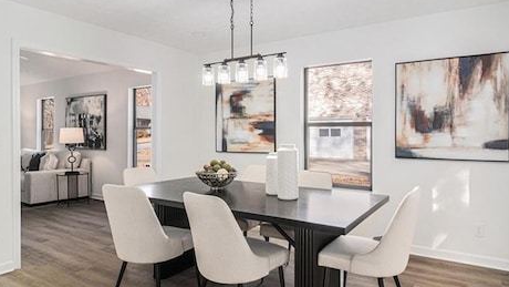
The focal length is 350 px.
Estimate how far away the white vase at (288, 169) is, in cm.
246.9
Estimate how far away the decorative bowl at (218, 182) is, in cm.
277.1
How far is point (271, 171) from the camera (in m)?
2.650
